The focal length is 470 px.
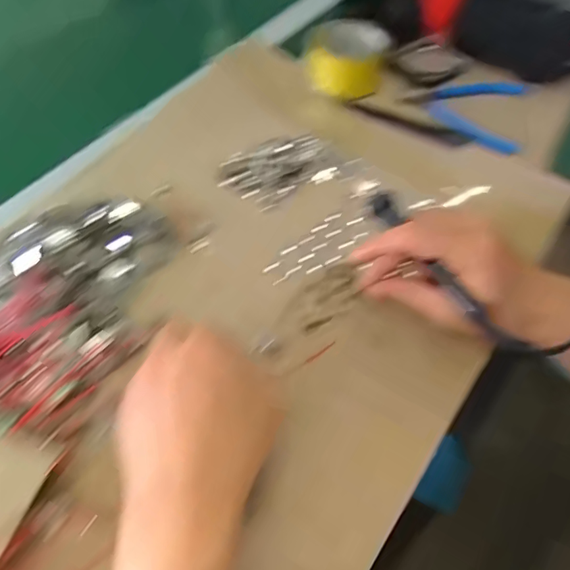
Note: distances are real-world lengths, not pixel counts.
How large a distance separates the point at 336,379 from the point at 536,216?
0.28 m

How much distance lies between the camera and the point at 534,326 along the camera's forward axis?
1.099 feet

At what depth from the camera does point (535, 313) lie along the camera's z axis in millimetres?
330

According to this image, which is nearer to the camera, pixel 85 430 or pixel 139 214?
pixel 85 430

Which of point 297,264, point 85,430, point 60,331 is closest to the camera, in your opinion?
point 85,430

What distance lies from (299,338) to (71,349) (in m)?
0.17

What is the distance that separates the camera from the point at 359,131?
52.4 centimetres

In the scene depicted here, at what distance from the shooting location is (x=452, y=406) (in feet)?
1.11

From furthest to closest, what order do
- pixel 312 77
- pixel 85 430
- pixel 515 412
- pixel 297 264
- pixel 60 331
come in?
pixel 312 77 → pixel 515 412 → pixel 297 264 → pixel 60 331 → pixel 85 430

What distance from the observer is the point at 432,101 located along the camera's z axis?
54.7 centimetres

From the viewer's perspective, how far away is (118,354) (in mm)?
358

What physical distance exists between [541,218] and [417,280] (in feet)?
0.69

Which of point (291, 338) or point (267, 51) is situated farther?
point (267, 51)

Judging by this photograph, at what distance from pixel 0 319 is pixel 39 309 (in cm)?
2.6

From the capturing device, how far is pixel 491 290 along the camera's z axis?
12.76 inches

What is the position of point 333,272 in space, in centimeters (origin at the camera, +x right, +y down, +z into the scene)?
(4.2, -1.1, 40.9)

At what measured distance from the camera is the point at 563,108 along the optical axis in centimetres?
51.9

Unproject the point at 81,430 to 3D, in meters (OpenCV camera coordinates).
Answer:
(-0.137, 0.097, 0.318)

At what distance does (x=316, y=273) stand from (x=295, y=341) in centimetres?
6.9

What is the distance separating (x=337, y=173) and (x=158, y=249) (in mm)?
185

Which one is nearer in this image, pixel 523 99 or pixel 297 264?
pixel 297 264

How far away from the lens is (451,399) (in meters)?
0.34

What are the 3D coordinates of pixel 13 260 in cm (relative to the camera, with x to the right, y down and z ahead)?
(-21.8, -1.9, 37.9)
